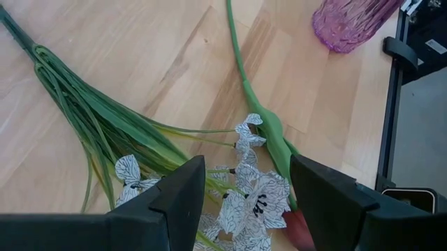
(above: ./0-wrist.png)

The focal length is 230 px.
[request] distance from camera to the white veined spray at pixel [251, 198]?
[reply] Around 0.155 meters.
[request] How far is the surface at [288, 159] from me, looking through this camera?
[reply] Around 0.189 meters.
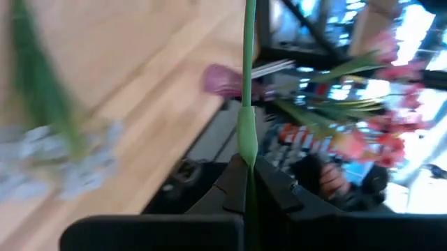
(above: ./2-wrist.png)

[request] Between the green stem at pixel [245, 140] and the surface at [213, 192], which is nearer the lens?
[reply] The surface at [213, 192].
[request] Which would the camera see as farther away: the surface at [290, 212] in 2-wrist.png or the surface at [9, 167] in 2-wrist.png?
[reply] The surface at [9, 167] in 2-wrist.png.
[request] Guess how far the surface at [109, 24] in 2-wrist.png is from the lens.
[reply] Around 0.289 meters.
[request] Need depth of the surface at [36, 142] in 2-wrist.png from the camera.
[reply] Around 0.262 meters.
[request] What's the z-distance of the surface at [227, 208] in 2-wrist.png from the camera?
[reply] Around 0.059 meters.
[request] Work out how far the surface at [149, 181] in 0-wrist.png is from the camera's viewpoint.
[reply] Around 0.139 meters.
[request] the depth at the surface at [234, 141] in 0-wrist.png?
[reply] Around 0.201 meters.
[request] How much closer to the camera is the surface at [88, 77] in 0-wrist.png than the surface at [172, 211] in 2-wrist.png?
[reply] 0.304 meters.
